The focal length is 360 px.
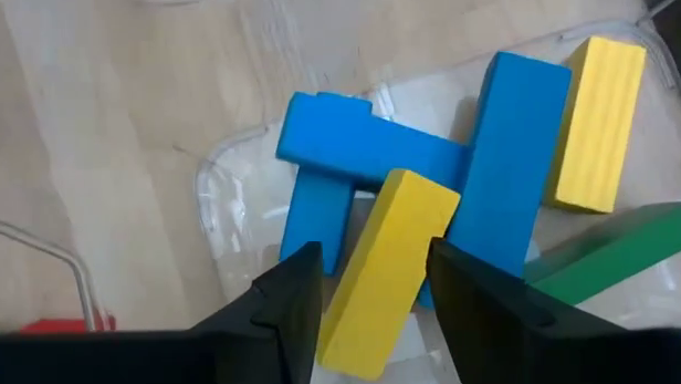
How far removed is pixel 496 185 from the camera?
5.29 inches

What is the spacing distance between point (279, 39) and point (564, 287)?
0.17 m

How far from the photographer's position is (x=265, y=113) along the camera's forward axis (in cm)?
17.7

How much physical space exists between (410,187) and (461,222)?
0.03 meters

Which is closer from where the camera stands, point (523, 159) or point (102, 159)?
point (523, 159)

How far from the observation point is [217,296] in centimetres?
16.9

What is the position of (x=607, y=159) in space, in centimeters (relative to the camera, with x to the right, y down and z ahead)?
(10.9, -1.3, 14.5)

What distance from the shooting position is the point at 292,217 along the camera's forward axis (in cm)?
15.2

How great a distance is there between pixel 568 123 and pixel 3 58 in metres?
0.27

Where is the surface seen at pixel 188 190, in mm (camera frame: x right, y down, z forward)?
(-74, -1, 175)

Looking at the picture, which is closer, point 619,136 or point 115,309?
point 619,136

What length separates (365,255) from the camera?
132 mm

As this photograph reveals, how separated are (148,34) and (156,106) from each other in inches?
1.51

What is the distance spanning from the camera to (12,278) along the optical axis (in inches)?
6.85

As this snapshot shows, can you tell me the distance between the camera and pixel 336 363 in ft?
0.44

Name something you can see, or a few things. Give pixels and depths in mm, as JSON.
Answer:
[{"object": "yellow block", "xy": [386, 269], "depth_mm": 131}, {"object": "blue blocks", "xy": [363, 148], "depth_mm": 139}]

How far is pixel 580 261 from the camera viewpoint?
133mm

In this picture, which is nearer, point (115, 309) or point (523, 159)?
point (523, 159)
